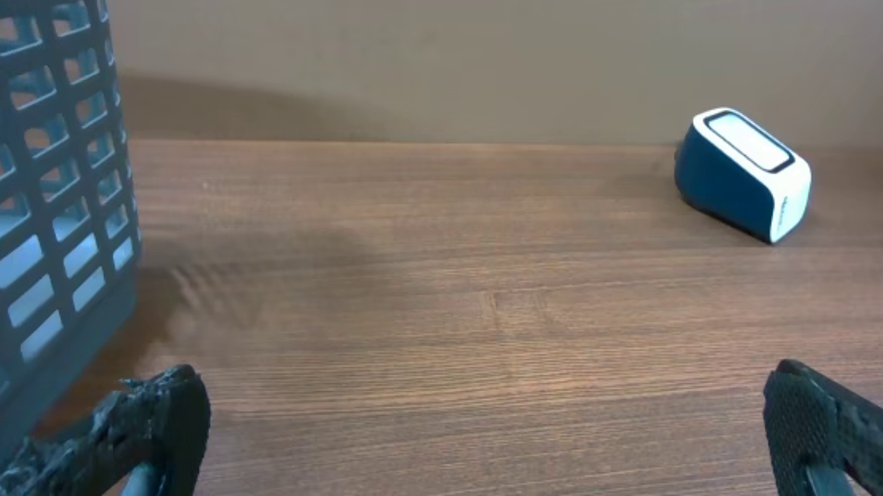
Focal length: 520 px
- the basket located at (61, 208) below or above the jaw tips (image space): above
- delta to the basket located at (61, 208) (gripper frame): left: 8.4 inches, down: 1.5 inches, forward: 6.1 inches
